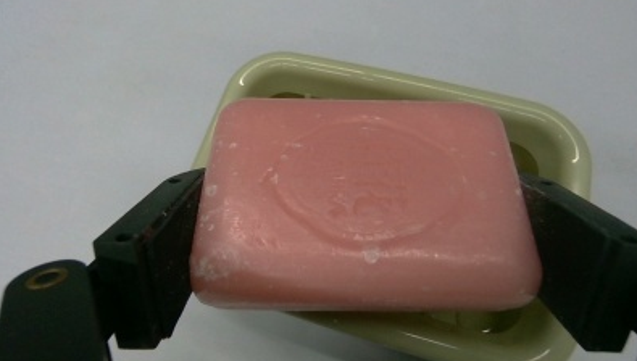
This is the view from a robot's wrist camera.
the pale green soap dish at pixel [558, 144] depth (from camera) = 11.1 cm
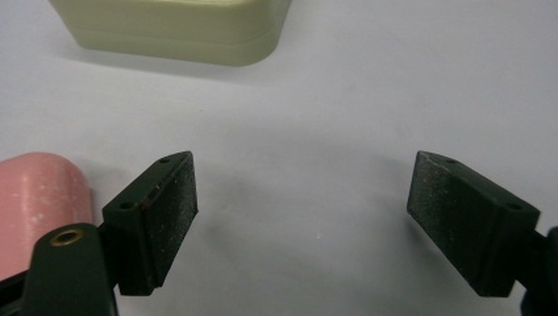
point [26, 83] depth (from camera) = 15.1 cm
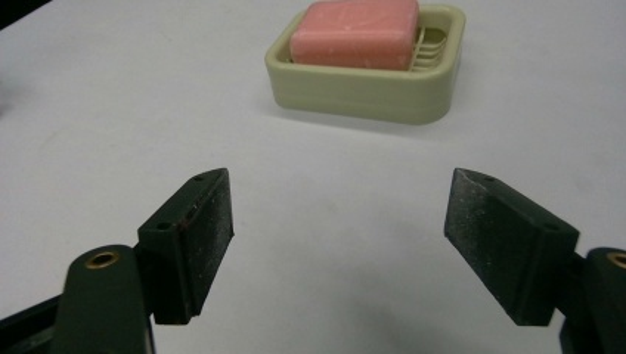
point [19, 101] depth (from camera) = 31.9 cm
